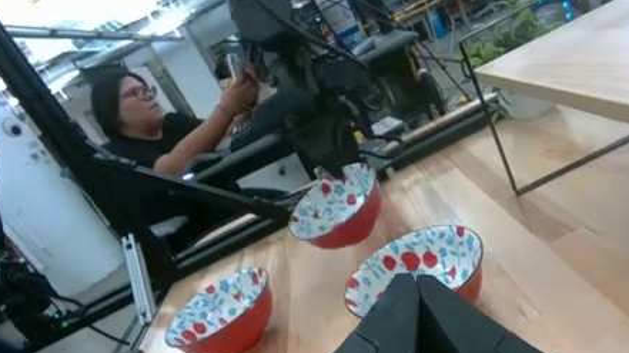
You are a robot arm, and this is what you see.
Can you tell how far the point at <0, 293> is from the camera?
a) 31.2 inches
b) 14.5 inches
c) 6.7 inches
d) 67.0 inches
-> a
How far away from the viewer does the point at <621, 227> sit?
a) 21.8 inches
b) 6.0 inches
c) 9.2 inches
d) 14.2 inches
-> d
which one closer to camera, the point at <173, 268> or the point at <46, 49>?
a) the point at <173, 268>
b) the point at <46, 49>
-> a
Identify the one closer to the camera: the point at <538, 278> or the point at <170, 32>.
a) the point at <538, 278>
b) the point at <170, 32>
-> a
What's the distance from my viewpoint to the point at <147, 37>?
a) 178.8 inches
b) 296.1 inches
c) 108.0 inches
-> a
